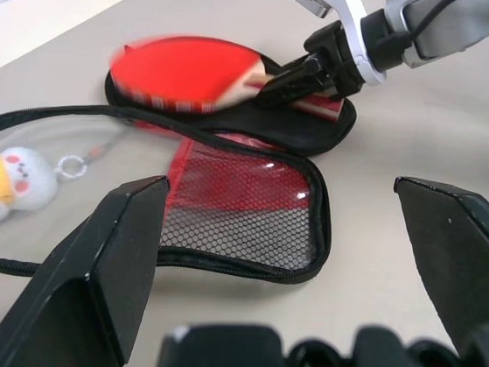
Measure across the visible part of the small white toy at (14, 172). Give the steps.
Actual span: about 4.2 cm
Opposite edges: (12, 147), (17, 209)
Span in pixels = sqrt((17 - 12)^2 + (209 - 147)^2) = 62 px
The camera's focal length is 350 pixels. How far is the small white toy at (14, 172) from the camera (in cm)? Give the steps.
Depth = focal length * actual span / span in pixels = 350 * 4.2 / 62 = 23.7 cm
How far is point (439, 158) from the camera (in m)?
0.296
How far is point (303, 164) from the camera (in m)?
0.271
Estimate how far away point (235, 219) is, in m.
0.238
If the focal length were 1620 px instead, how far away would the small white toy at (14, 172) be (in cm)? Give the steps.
Depth = focal length * actual span / span in pixels = 1620 * 4.2 / 62 = 109.7 cm
